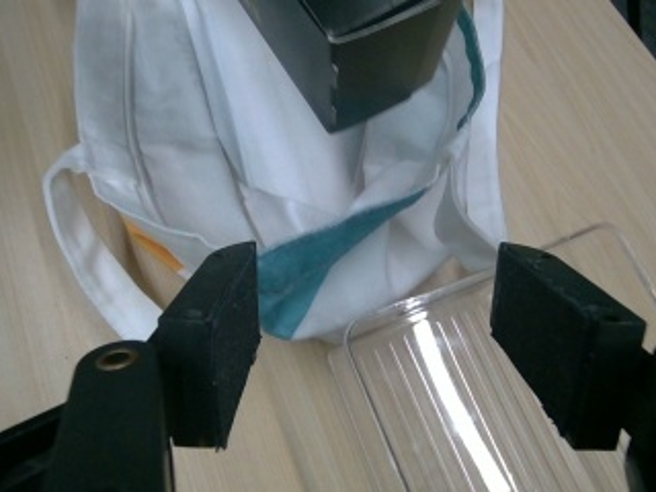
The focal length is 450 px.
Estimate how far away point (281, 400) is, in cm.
24.8
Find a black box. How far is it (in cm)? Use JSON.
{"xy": [357, 48], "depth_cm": 12.6}
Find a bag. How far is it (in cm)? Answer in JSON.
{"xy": [206, 152], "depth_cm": 26.5}
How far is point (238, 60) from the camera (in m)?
0.323
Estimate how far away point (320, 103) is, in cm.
15.5
